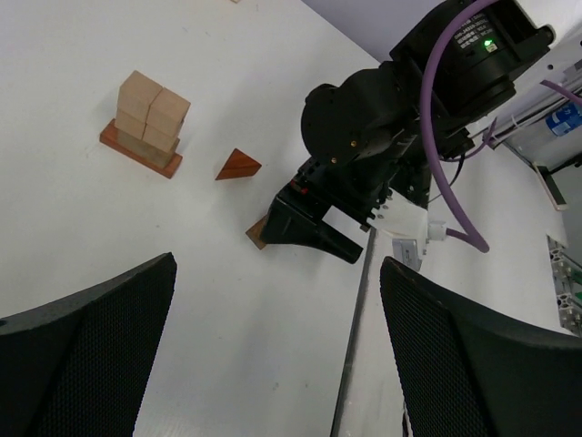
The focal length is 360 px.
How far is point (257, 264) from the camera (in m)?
0.447
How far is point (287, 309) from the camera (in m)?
0.443
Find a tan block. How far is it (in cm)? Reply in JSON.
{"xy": [138, 91], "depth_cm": 33.6}
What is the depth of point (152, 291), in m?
0.126
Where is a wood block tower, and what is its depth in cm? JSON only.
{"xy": [144, 129], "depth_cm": 36.9}
